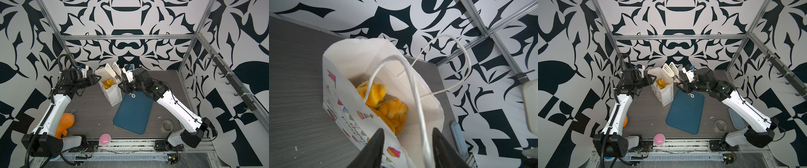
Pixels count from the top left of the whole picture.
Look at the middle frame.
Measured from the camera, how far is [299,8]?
1.058 feet

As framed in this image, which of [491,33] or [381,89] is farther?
[491,33]

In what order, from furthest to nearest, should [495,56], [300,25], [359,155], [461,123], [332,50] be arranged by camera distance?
[461,123], [495,56], [300,25], [332,50], [359,155]

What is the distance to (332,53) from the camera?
129 millimetres

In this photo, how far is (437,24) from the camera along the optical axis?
523 mm

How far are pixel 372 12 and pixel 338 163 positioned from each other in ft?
1.64

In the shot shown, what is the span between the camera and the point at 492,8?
1.658 ft

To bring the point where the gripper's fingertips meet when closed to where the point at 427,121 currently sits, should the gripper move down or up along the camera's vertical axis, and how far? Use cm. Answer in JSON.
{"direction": "down", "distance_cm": 4.2}

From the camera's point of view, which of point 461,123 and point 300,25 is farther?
point 461,123

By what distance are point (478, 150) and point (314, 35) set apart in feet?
3.67

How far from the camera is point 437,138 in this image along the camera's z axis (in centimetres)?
8.2

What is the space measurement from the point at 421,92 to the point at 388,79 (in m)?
0.09

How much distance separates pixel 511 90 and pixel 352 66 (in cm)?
85.3

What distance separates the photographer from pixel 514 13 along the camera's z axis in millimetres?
564

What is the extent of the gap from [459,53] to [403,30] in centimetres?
54.7

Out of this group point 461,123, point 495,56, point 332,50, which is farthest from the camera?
point 461,123

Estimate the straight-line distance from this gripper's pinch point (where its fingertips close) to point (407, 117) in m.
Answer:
0.19

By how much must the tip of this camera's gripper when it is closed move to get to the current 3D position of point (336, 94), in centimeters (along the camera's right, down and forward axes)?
(-10.7, -3.2, 5.1)

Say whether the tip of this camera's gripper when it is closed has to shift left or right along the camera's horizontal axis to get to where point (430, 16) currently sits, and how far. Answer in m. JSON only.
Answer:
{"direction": "right", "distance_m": 0.113}

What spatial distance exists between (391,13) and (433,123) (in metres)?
0.43

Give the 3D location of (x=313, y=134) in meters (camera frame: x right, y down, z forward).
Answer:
(-0.258, 0.136, 0.261)

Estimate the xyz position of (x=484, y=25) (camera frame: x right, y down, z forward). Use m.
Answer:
(0.468, -0.315, 0.578)

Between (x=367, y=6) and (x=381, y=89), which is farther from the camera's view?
(x=367, y=6)

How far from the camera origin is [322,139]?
26.8cm

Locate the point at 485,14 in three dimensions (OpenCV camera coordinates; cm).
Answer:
(43.4, -34.8, 52.9)

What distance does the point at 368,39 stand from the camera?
6.56 inches

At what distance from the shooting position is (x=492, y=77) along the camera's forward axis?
0.65 meters
